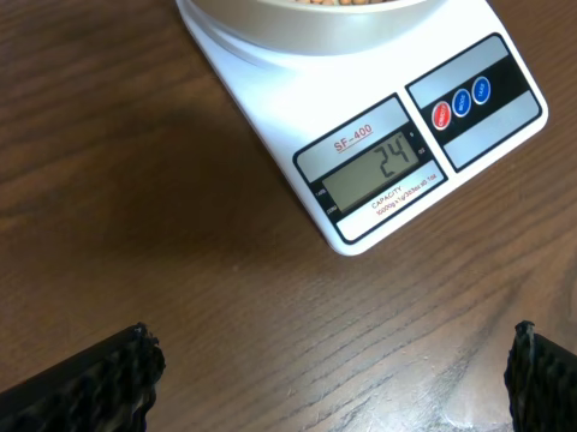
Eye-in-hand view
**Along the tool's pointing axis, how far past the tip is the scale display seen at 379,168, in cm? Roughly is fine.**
About 13 centimeters, forward only.

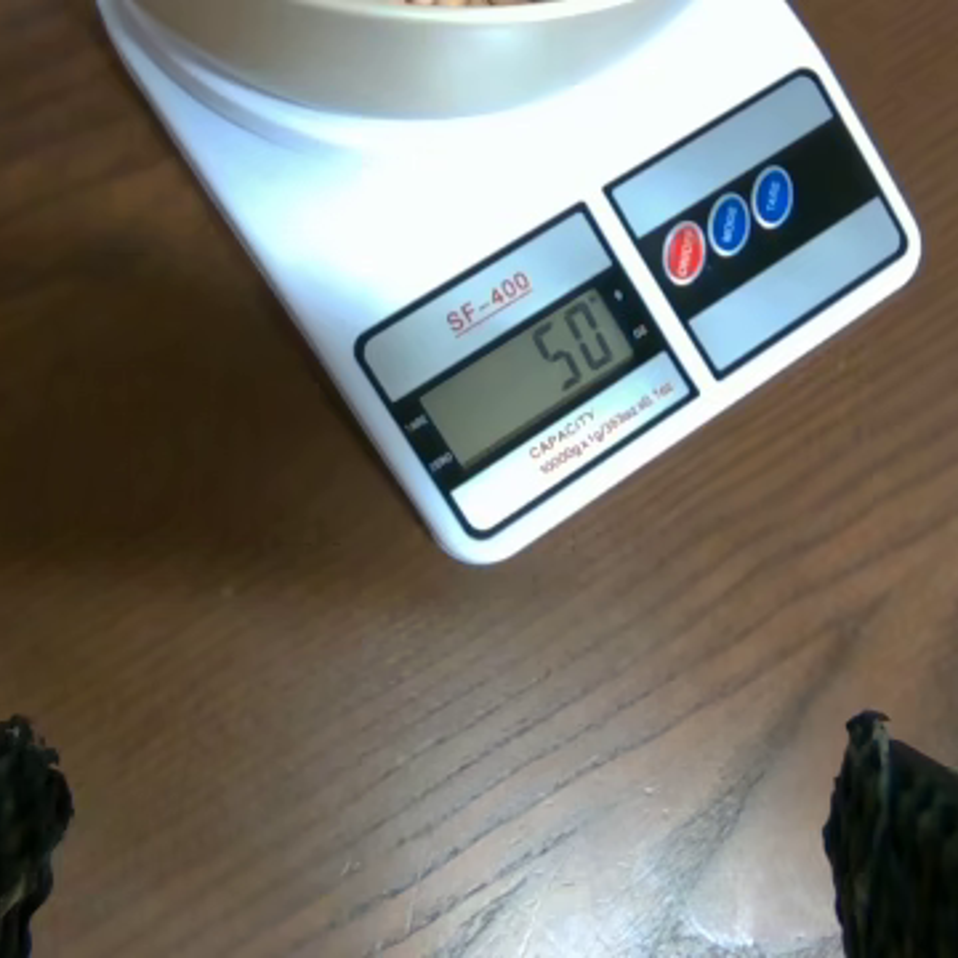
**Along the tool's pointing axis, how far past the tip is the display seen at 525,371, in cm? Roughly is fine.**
About 12 centimeters, forward only.

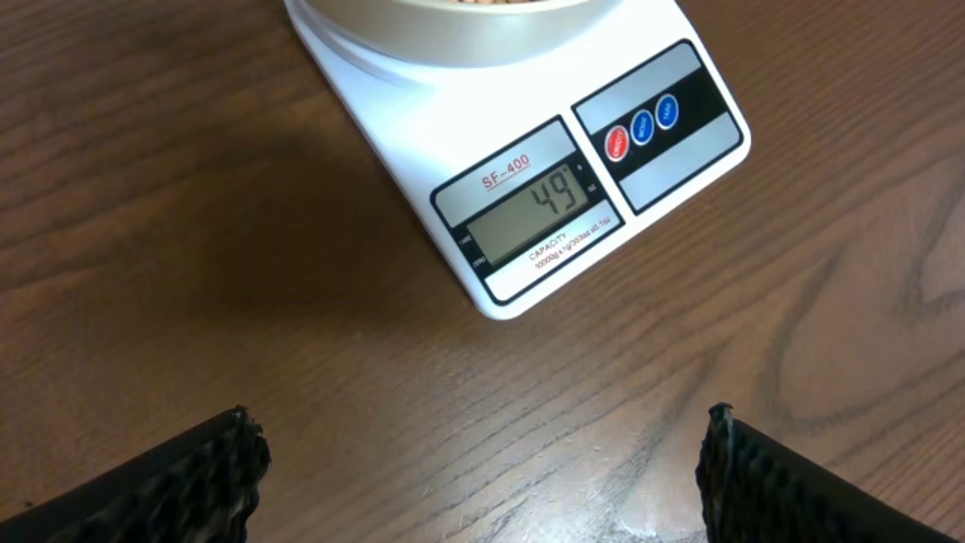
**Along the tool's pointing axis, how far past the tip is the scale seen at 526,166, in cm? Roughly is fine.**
About 13 centimeters, forward only.

